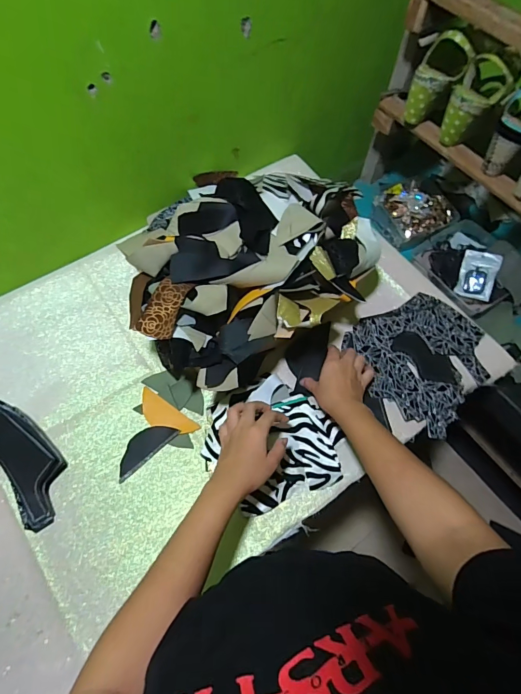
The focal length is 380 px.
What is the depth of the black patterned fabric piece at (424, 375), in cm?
64.4
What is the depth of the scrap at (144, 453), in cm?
58.2
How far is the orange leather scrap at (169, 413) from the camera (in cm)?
59.7
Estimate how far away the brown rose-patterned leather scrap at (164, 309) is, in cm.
51.1
